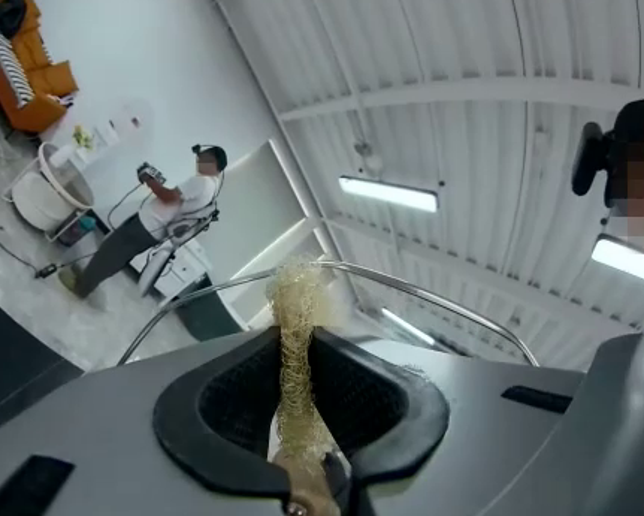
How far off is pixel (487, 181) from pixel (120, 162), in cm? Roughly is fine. 360 cm
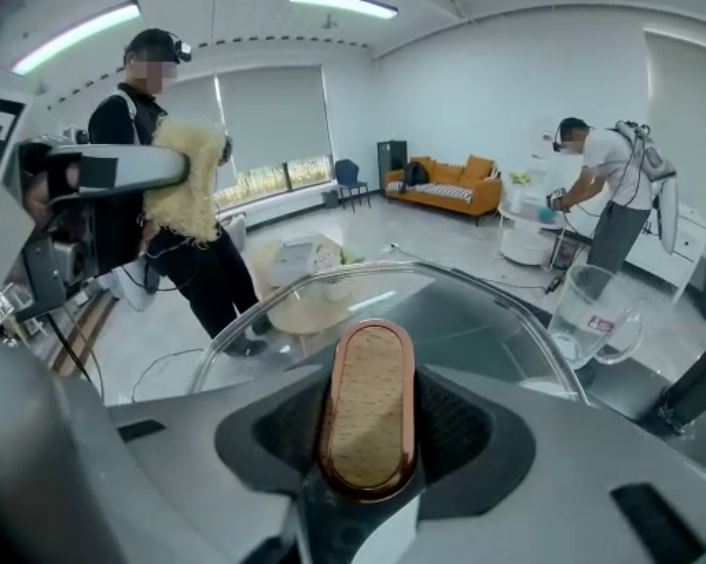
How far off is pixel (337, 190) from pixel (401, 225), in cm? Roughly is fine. 166 cm
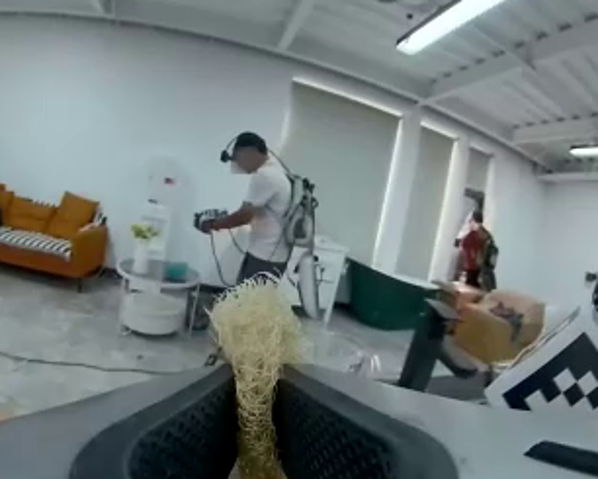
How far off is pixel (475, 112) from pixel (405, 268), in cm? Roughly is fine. 233 cm
